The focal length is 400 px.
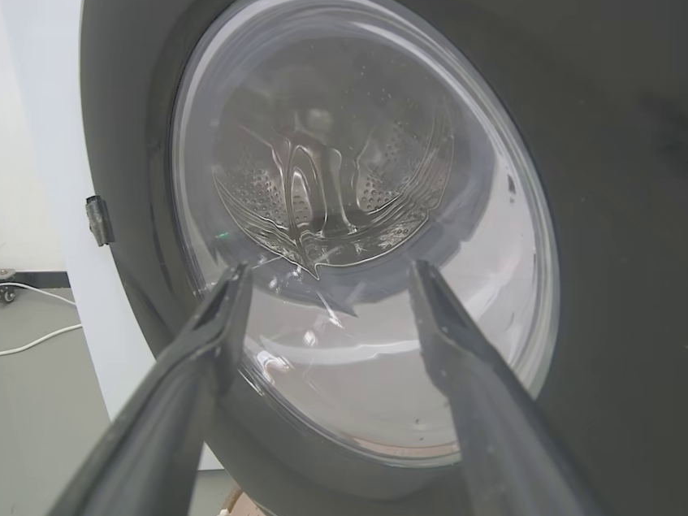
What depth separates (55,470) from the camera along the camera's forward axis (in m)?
0.63

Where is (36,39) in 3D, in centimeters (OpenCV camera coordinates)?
(-26.9, -19.1, 33.0)

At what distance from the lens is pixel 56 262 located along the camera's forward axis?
3.454 feet

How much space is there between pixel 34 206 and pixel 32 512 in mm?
729

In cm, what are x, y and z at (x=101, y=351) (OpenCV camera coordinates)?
(-30.3, 11.7, 49.2)

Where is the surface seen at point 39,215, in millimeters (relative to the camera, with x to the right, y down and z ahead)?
(-781, -108, 992)

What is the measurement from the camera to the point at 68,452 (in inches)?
26.07

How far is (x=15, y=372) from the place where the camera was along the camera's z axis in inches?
32.24

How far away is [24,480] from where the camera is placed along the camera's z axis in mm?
613

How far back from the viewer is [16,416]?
0.72 m

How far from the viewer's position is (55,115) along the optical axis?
358 mm

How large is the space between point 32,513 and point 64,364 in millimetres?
345

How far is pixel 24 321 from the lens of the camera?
0.97 meters

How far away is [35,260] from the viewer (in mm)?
1051
